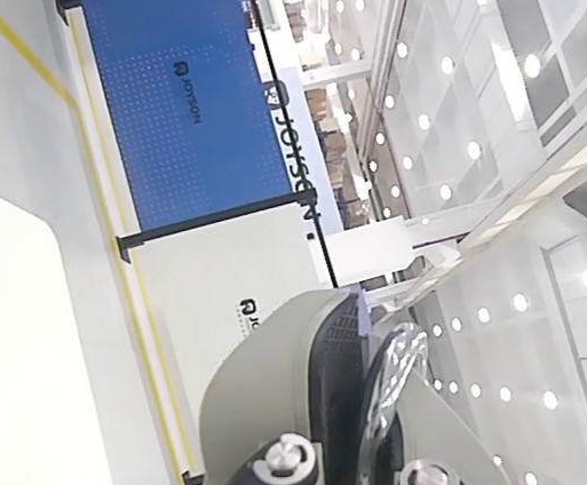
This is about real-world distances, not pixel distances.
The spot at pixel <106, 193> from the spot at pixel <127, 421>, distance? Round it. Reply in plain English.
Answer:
Around 1.4 m.
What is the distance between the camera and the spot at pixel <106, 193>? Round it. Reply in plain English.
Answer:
It's roughly 3.4 m from the lens.
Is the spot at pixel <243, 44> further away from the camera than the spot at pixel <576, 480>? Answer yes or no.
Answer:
No.
